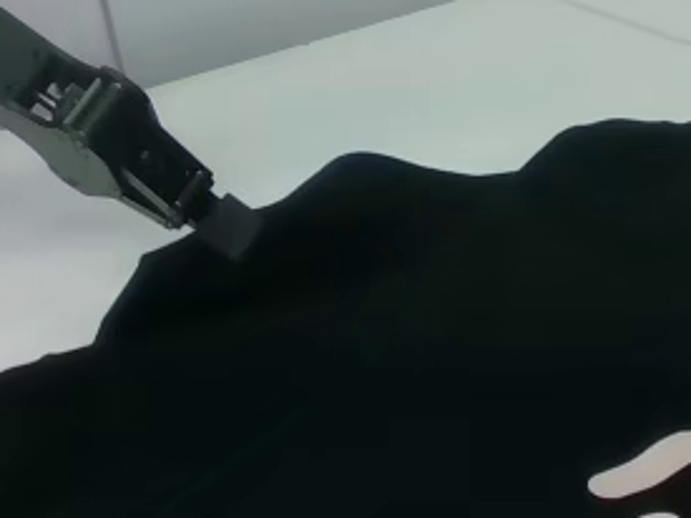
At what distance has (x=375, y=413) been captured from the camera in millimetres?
438

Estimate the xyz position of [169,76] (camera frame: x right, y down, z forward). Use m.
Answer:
(-0.094, -0.098, 0.828)

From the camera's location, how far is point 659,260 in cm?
48.9

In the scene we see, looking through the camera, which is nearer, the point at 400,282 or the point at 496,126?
the point at 400,282

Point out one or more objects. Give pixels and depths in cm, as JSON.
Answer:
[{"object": "black shirt", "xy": [496, 421], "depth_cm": 42.3}]

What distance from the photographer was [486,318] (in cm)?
47.4

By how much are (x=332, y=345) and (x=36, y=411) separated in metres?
0.089

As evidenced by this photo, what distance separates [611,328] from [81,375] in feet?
0.538

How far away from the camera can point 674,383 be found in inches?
16.63

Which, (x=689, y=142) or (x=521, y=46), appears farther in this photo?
(x=521, y=46)

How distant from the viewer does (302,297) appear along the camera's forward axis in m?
0.509

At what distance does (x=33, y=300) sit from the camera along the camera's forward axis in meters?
0.568

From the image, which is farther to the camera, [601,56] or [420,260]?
[601,56]

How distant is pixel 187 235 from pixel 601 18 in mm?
291

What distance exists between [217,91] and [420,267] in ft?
0.885

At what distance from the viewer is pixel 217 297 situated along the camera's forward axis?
0.521 meters

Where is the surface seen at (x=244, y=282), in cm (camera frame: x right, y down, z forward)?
(-3.4, 0.8, 52.4)

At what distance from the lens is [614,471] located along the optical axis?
1.287 feet
